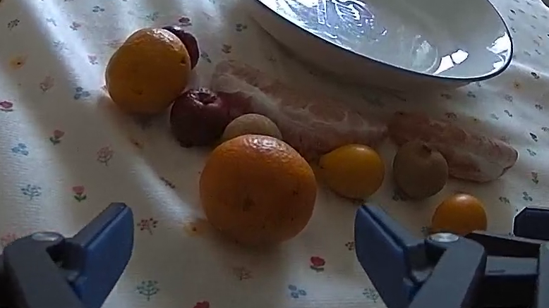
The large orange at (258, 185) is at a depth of 0.185 m.
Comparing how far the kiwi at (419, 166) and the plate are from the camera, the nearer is the kiwi.
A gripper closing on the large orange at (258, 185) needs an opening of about 0.043 m.
